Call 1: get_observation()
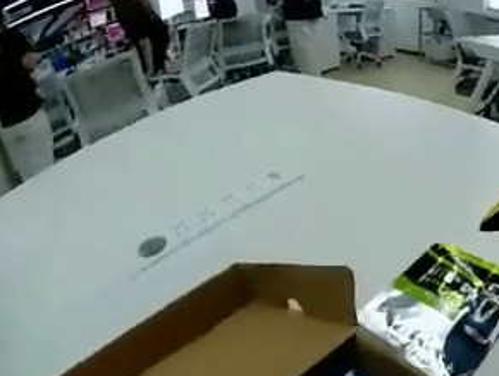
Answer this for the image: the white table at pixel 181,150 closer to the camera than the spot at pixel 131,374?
No.
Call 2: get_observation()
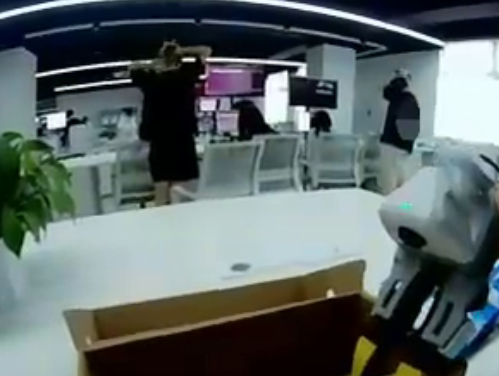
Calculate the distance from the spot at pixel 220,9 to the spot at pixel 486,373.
~223.9 inches.
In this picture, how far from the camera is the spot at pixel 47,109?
~232.0 inches.
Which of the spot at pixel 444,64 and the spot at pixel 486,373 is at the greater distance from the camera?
The spot at pixel 444,64.
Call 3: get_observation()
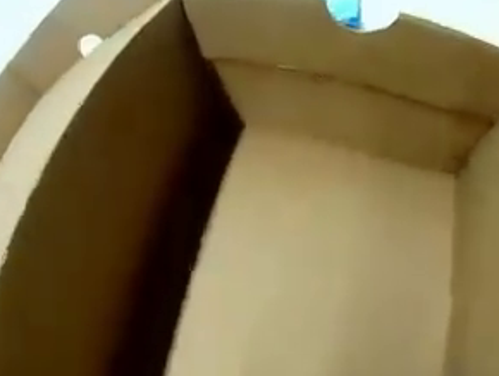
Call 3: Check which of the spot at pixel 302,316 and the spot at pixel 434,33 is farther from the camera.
The spot at pixel 302,316.
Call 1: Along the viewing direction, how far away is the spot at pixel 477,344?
~9.7 inches.
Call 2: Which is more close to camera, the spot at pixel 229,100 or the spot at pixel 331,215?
The spot at pixel 331,215.
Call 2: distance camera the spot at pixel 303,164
~139.8 inches.
